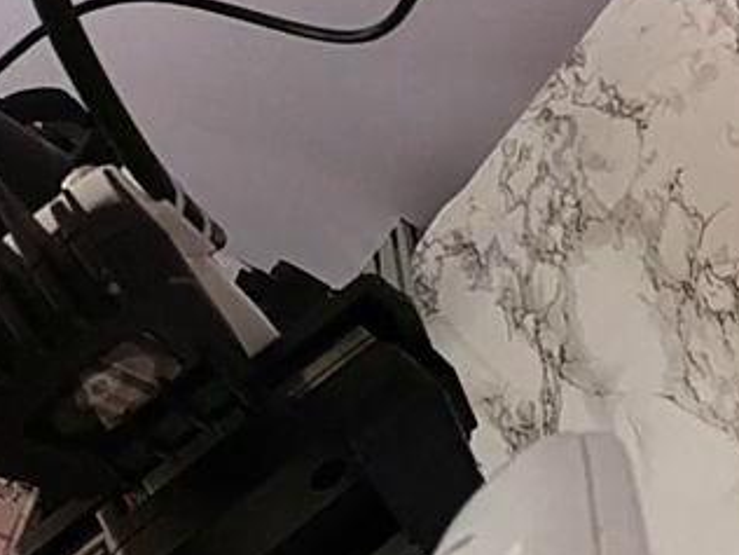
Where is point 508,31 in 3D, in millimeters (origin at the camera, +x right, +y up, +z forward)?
(120, 217, 682)

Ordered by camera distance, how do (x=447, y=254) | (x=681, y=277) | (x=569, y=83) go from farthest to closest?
(x=447, y=254) → (x=569, y=83) → (x=681, y=277)

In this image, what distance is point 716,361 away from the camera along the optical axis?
33.2cm

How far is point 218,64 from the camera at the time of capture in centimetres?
69.5

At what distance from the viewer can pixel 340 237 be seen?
78.5 centimetres

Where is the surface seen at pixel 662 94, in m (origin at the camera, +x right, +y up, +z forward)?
(0.184, 0.115, 0.477)

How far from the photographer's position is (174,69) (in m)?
0.696

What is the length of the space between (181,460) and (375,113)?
601mm

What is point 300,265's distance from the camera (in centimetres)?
80.2

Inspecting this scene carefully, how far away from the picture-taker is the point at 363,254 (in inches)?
31.19

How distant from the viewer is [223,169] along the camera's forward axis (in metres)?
0.746

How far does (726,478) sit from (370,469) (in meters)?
0.215

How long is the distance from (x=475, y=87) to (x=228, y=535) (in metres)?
0.616

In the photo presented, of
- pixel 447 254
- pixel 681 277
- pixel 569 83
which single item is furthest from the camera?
pixel 447 254

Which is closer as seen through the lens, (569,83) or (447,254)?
(569,83)

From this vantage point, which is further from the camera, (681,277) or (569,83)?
(569,83)

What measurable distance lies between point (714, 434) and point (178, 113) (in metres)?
0.558

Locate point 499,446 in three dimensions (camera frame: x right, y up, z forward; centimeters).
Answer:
(7.4, -9.8, 45.6)

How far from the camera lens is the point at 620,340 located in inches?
15.83

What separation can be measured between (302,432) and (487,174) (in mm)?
542

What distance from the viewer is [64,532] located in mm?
151

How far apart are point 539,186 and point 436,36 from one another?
0.196 m
